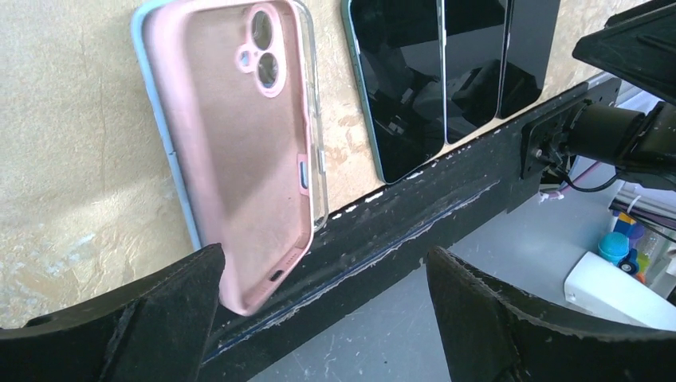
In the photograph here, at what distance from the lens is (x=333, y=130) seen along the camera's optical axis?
0.774 ft

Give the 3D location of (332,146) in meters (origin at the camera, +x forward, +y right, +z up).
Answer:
(0.240, -0.007, 0.033)

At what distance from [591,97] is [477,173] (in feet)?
0.666

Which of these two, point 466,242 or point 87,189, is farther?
point 466,242

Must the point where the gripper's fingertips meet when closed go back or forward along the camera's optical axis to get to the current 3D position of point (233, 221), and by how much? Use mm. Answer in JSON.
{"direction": "forward", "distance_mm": 44}

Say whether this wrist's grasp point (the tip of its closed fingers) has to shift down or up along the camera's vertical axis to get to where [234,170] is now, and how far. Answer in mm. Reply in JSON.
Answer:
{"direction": "up", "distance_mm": 37}

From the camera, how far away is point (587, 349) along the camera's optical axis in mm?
51

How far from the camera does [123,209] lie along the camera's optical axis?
18.0cm

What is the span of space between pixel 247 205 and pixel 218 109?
2.22 inches

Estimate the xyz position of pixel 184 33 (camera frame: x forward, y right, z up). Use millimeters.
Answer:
(146, -68, 69)

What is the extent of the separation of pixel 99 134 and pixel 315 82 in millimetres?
117

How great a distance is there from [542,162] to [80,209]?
444mm

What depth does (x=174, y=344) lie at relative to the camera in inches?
4.03

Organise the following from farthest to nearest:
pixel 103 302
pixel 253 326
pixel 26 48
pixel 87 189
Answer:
pixel 253 326 → pixel 87 189 → pixel 26 48 → pixel 103 302

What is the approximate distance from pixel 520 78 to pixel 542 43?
0.123 feet

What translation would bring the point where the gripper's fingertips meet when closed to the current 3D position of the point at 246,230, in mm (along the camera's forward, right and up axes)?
(51, -48, 3)

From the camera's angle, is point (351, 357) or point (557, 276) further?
point (557, 276)

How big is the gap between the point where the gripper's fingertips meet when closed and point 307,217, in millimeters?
84

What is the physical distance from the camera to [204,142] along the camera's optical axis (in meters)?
0.168

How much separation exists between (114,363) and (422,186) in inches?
10.66

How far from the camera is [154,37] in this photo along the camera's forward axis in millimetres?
143

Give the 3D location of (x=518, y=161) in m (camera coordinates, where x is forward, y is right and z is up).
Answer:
(0.389, 0.200, 0.037)

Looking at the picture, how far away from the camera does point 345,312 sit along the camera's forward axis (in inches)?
12.43

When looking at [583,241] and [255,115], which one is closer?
[255,115]

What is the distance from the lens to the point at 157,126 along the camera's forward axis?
0.173m

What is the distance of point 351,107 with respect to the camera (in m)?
0.235

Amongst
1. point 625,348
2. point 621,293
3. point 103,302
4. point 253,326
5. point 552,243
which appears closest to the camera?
point 625,348
